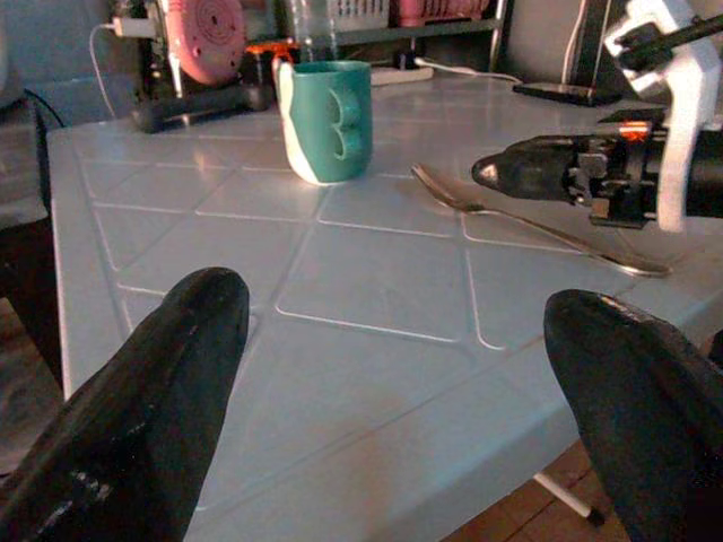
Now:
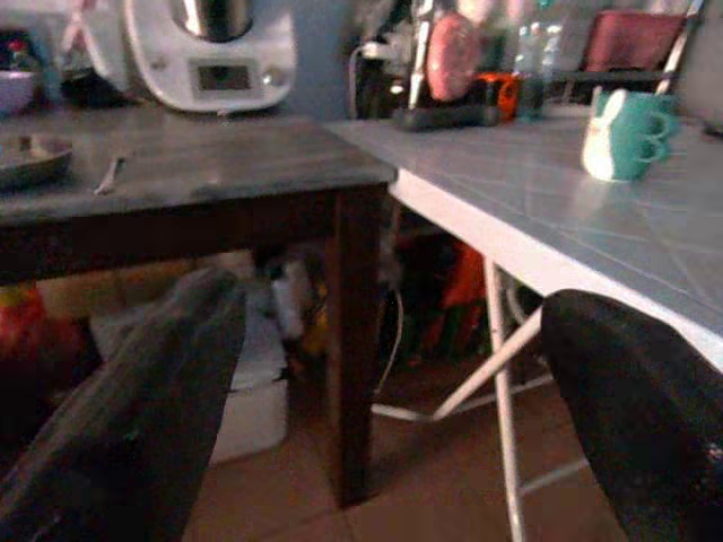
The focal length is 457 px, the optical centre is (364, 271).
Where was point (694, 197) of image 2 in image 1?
[411, 198]
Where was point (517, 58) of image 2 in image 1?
[295, 21]
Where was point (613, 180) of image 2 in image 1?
[325, 183]
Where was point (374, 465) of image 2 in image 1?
hidden
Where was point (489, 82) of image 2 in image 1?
[257, 56]
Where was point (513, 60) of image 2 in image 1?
[293, 24]
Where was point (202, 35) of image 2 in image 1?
out of view
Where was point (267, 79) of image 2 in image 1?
out of view
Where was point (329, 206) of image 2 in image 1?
out of view
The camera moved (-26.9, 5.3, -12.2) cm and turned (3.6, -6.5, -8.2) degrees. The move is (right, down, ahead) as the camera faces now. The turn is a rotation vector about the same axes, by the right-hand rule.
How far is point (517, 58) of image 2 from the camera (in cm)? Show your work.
Same point in image 1: (295, 21)
Lens distortion: small
With the camera's turn undone = (295, 21) rotated by (-3.6, 6.5, 8.2) degrees = (381, 55)
Parallax in x = 381 − 517 = -136 px
Pixels from centre = 381 − 364 = 17 px
Depth = (focal length × move right − pixels from centre × move ahead) / parallax = (457 × (-26.9) − 17 × (-12.2)) / (-136) = (-12293.3 − (-207.4)) / (-136) = -12085.9 / (-136) = 88.9 cm
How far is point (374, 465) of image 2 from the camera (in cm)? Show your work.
Same point in image 1: hidden, so can't triangulate
Estimated depth ≈ 99.7 cm
